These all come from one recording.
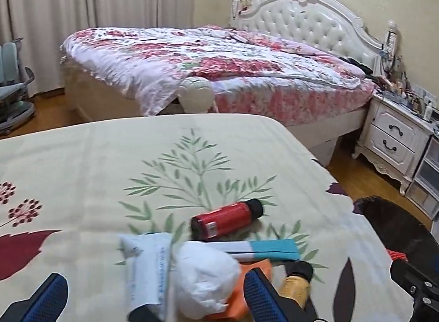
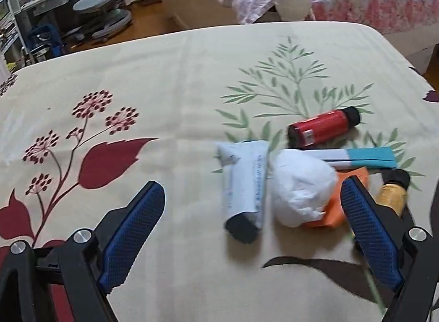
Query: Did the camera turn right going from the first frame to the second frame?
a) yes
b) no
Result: b)
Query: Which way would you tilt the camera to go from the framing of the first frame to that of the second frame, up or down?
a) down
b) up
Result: a)
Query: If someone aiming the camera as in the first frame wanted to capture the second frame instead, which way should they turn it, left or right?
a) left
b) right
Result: a)
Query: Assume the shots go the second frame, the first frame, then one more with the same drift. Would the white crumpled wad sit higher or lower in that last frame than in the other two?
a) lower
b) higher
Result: a)
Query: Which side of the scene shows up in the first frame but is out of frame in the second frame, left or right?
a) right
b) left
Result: a)
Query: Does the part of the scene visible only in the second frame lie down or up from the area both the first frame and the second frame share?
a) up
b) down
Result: b)
